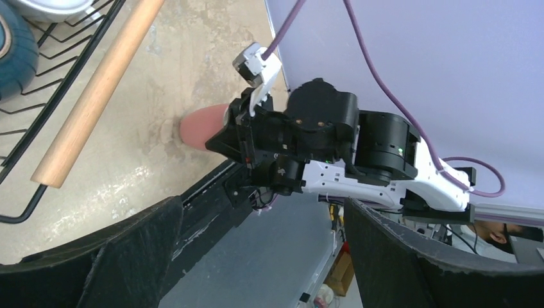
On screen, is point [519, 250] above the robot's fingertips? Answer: No.
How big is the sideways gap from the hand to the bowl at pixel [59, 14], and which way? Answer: Around 9.1 inches left.
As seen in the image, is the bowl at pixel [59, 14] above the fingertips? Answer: Yes.
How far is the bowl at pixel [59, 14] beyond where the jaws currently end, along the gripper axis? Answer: 9.3 inches along the approach axis.
